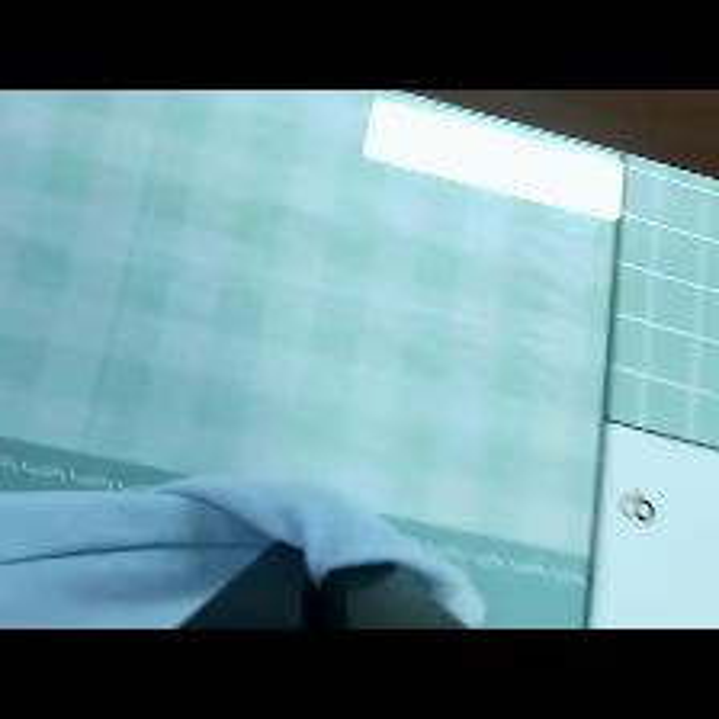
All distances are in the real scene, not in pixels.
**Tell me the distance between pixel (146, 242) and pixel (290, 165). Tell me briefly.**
Just about 14.1 centimeters.

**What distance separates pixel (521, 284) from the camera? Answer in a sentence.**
Its depth is about 64.3 centimeters.

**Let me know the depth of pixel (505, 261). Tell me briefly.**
Roughly 64.4 centimeters from the viewpoint.

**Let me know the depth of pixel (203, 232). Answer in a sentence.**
I'd say 60.1 centimeters.

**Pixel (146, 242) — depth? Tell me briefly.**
About 59.0 centimeters from the camera.

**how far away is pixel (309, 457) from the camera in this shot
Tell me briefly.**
57.8 centimeters or so.

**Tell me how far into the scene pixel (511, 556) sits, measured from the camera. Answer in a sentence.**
Its depth is about 58.9 centimeters.

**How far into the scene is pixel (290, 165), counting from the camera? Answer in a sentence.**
That's 62.6 centimeters.

